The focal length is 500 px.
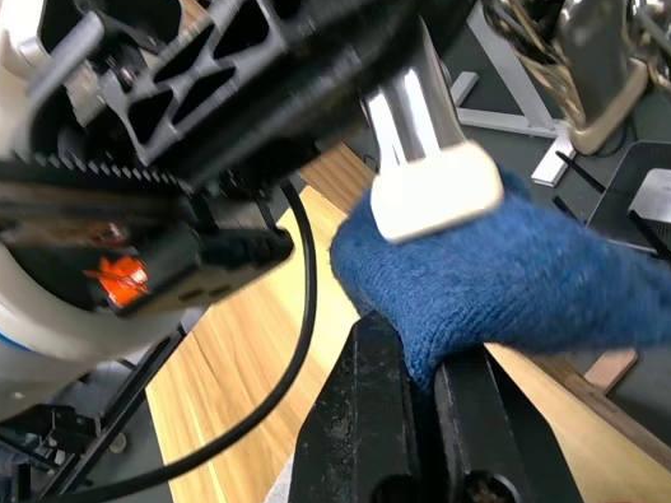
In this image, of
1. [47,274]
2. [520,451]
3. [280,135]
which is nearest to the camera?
[520,451]

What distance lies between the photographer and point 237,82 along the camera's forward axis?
7.7 cm

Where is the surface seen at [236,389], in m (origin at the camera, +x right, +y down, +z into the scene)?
(-0.091, 0.127, 0.467)

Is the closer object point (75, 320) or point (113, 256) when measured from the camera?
point (113, 256)

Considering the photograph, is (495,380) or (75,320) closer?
(495,380)

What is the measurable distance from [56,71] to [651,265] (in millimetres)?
111

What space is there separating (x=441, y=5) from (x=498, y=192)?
30 mm

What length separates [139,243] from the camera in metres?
0.092

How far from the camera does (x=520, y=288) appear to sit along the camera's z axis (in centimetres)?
6.9

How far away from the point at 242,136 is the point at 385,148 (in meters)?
0.023

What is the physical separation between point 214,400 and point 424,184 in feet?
1.459

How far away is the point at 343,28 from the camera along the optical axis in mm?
74

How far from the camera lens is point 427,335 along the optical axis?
69 mm

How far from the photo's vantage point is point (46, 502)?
161 mm

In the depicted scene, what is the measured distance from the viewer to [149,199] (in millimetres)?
85

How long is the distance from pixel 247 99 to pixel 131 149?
0.103ft

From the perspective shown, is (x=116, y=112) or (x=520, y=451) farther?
(x=116, y=112)

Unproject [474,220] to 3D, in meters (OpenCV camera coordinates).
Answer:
(0.022, -0.005, 0.078)

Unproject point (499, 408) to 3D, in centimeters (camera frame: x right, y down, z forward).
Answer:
(2.1, 2.0, 6.2)

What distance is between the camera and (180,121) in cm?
8.3

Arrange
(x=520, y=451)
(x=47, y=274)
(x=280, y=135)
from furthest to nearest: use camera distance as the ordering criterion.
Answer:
1. (x=47, y=274)
2. (x=280, y=135)
3. (x=520, y=451)

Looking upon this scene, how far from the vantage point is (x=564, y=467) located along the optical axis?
59 millimetres

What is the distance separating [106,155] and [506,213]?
76 millimetres
